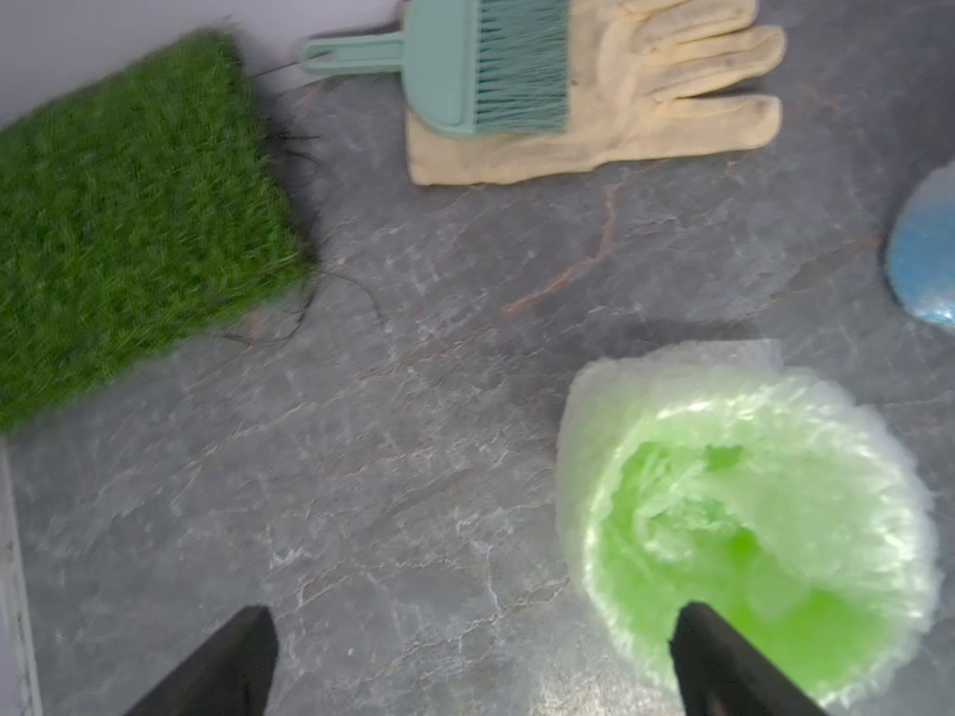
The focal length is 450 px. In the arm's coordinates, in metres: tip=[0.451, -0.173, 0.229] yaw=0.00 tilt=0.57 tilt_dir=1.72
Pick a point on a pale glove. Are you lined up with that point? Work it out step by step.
Pale glove: at (665, 43)
Spot straight below the gripper: (494, 489)
Offset right in the picture ≈ 0.117 m
Offset up in the picture ≈ 0.274 m
Picture right, in the arm's axes = (cos(yaw), sin(yaw)) = (cos(0.00), sin(0.00)) = (1.000, 0.000)
Picture up, in the arm's axes = (-sin(yaw), cos(yaw)) = (0.000, 1.000)
Move = offset right · picture right + offset up · picture up = 0.117 · (1.000, 0.000) + 0.274 · (0.000, 1.000) = (0.117, 0.274) m
Goal = tip + move = (0.451, -0.173) + (0.117, 0.274) = (0.568, 0.101) m
Distance to move = √(0.117² + 0.274²) = 0.298 m
Lined up (within 0.02 m)? 0.298 ≥ 0.02, so no
